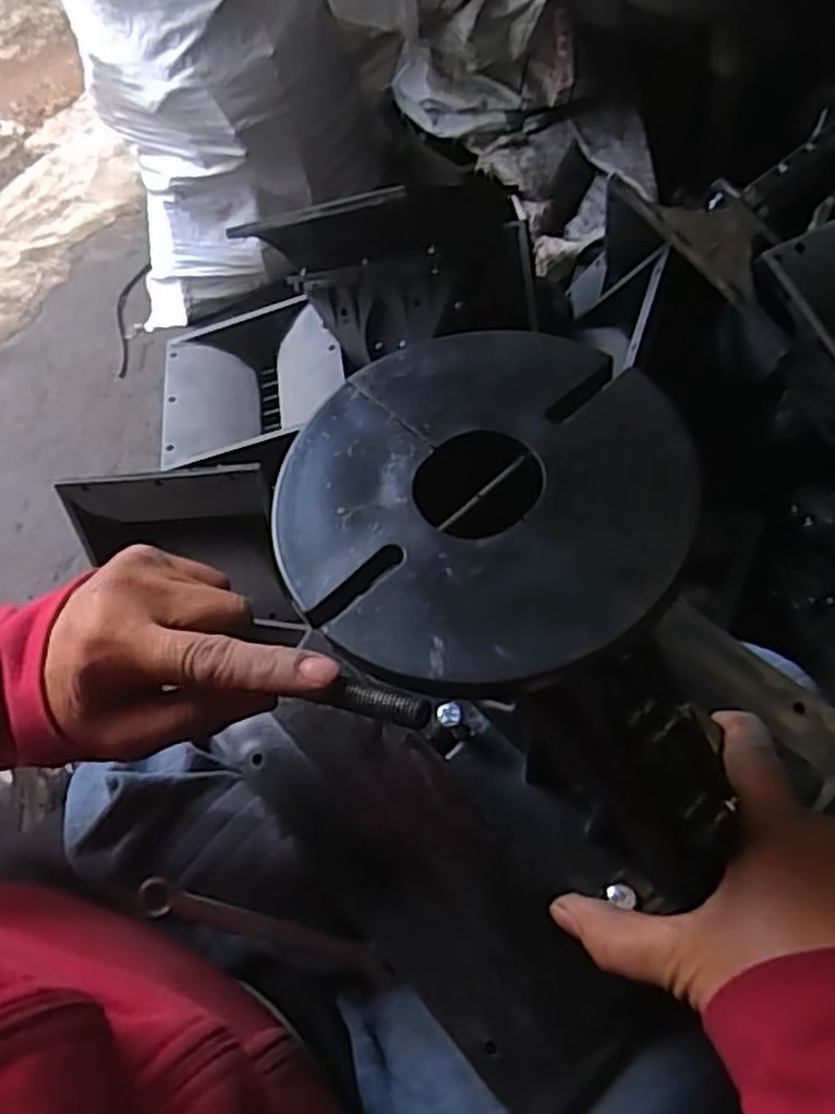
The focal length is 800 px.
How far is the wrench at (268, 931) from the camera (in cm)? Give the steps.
Edges: (137, 892), (391, 973)
Physical size across the line of sight ~ 12.8 cm
Size in pixels = sqrt((391 - 137)**2 + (973 - 892)**2) = 267 px
Depth = focal length * physical size / size in pixels = 800 * 12.8 / 267 = 38.4 cm
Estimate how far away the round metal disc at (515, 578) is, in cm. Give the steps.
Edges: (271, 512), (699, 512)
Physical size across the line of sight ~ 12.0 cm
Size in pixels = 699 - 271 = 428 px
Depth = focal length * physical size / size in pixels = 800 * 12.0 / 428 = 22.4 cm
